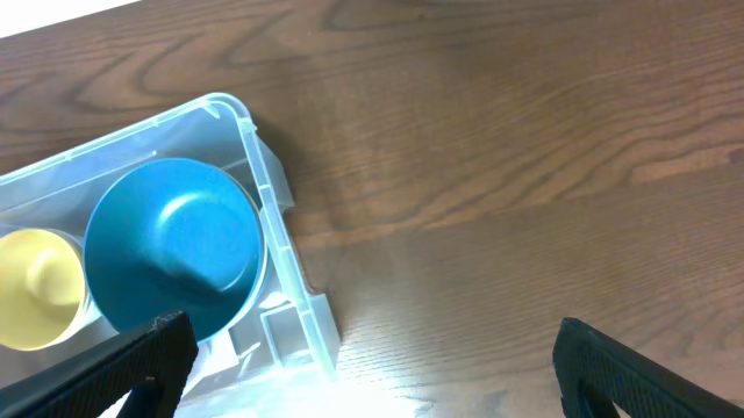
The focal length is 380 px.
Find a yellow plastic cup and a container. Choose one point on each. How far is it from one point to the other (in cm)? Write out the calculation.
Yellow plastic cup: pixel (44, 297), depth ~ 39.4 cm
Container: pixel (280, 355), depth ~ 41.1 cm
Gap in the image plane ~ 25.5 cm
Depth gap = 41.1 - 39.4 = 1.7 cm
Distance = sqrt(gap in the image plane**2 + depth gap**2) = sqrt(25.5**2 + 1.7**2) = 25.6 cm
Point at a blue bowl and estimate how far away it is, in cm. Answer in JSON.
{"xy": [174, 245], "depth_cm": 39.6}
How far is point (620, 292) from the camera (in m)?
0.385
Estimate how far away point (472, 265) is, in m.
0.401
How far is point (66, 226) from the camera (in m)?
0.414
